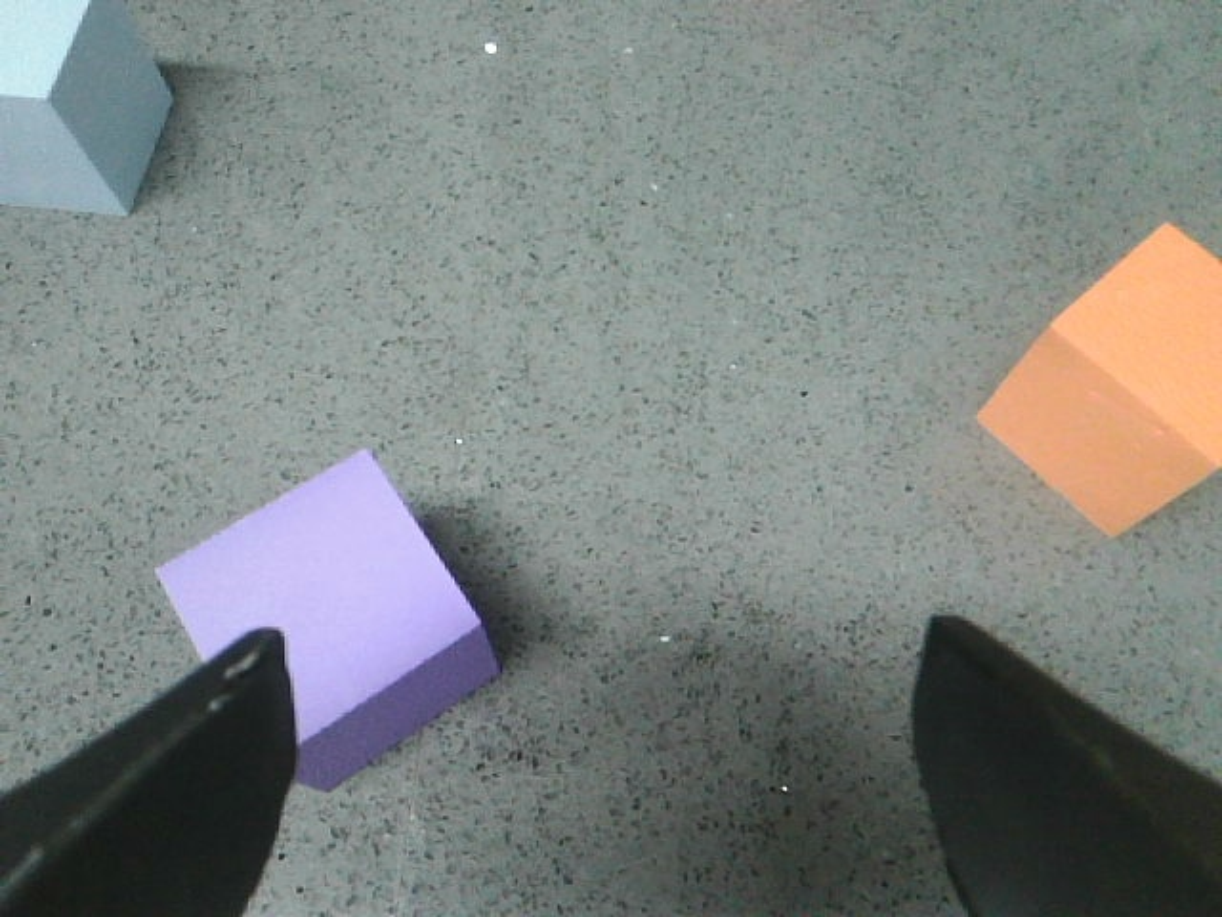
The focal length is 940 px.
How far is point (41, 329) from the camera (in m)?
0.34
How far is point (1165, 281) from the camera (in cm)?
28.6
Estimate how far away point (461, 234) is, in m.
0.36
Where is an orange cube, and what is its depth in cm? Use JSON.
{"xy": [1110, 405], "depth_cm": 27.9}
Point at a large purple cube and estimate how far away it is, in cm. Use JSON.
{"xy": [333, 564], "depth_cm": 24.3}
